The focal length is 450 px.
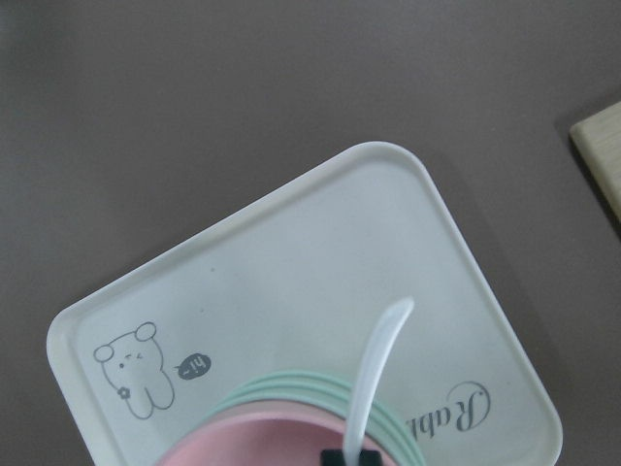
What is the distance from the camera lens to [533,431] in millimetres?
261

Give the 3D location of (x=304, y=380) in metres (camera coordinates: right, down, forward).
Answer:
(-0.004, 0.078, 0.236)

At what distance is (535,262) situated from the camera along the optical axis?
258mm

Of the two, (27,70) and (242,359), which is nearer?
(242,359)

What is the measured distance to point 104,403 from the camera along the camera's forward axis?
340 millimetres

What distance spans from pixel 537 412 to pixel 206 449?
0.187 m

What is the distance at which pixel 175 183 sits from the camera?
0.316m

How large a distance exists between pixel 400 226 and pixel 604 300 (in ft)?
0.393

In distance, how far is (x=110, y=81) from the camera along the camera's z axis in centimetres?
32.6

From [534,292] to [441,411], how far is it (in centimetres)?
9.1

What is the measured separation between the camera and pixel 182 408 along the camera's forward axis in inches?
12.70

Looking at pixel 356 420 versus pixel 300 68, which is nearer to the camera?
pixel 356 420

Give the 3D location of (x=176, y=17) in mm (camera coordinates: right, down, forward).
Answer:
(-94, -148, 311)

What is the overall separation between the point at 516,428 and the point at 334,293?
0.436ft

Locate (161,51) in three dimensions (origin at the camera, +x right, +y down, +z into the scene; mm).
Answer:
(-105, -126, 315)

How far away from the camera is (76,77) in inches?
13.15

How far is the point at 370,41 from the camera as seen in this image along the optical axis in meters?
0.277

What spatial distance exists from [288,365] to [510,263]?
0.154m

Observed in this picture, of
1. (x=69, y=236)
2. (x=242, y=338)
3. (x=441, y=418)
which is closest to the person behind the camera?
(x=441, y=418)

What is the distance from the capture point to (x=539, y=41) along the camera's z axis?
25.4cm

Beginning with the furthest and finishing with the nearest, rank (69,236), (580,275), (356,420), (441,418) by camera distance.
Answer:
(69,236) > (441,418) > (580,275) > (356,420)

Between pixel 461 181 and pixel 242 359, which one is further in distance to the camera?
pixel 242 359

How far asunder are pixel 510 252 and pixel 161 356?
0.246m
